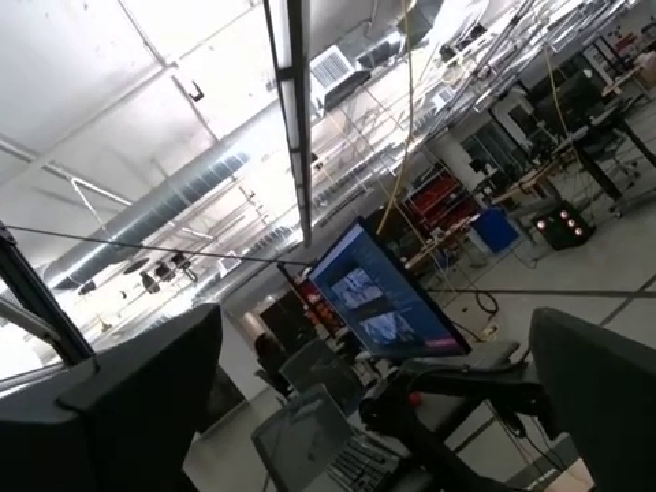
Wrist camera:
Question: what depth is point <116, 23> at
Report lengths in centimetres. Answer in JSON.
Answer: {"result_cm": 246.7}

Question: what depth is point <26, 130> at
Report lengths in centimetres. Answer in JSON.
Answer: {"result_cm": 269.3}

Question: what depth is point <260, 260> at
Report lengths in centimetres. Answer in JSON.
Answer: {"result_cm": 518.9}

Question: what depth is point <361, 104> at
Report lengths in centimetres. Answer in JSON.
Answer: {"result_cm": 528.2}

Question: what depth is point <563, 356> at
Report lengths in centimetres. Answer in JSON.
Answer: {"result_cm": 9.3}

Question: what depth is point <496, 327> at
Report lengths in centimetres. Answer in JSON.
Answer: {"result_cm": 436.4}

